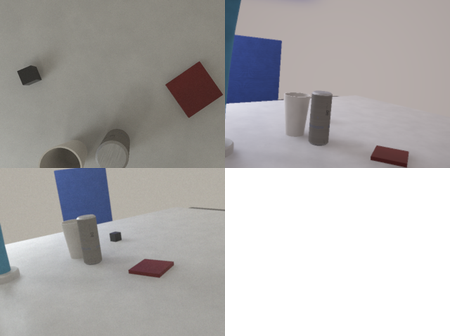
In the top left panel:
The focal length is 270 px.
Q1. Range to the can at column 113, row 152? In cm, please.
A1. 40.9cm

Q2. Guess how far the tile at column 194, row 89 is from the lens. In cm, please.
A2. 52.4cm

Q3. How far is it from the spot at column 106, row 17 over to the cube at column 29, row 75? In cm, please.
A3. 19.4cm

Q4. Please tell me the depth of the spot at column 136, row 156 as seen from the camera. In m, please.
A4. 0.539m

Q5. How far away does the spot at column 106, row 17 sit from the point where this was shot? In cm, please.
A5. 55.1cm

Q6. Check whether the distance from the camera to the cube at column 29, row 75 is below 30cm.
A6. No

